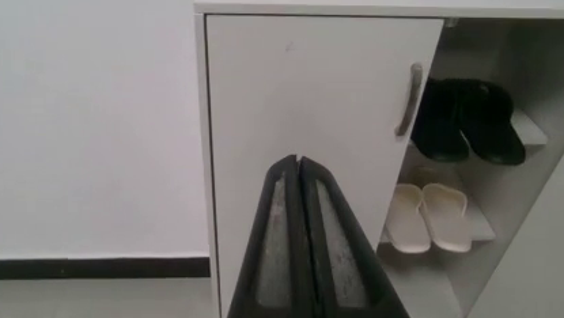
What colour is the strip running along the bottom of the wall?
The strip along the bottom of the wall is black.

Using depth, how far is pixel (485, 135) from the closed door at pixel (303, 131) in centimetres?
30.2 centimetres

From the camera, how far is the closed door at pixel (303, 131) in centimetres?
55.9 centimetres

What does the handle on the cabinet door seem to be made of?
The handle seems to be made of metal.

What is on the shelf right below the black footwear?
A pair of pale slippers

